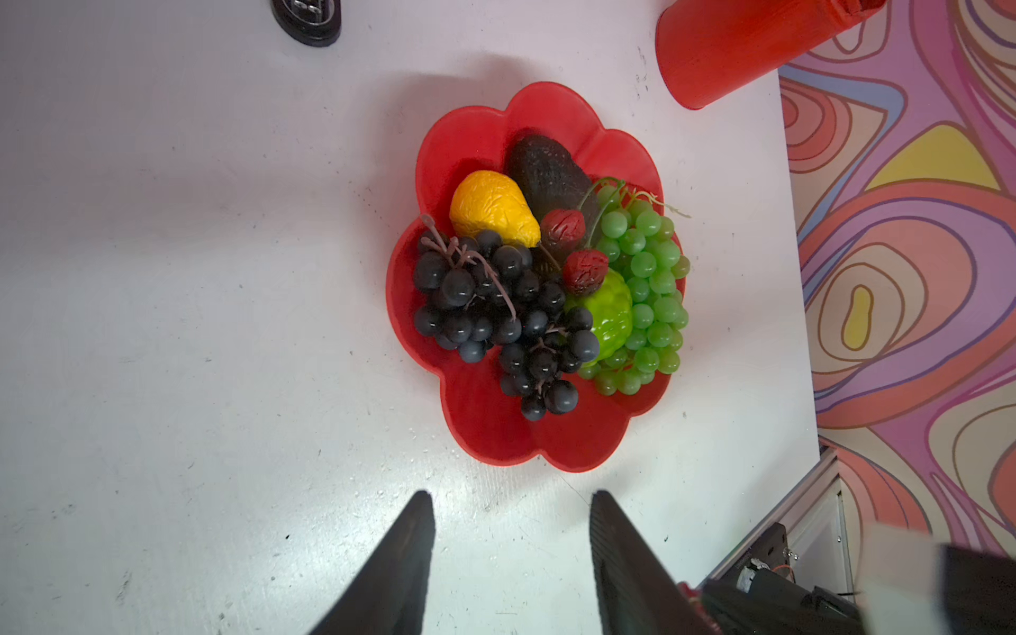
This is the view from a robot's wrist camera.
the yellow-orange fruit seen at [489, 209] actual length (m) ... 0.051
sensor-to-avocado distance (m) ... 0.241
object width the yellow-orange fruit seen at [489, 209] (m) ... 0.035
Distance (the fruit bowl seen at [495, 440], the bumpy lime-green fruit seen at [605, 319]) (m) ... 0.104
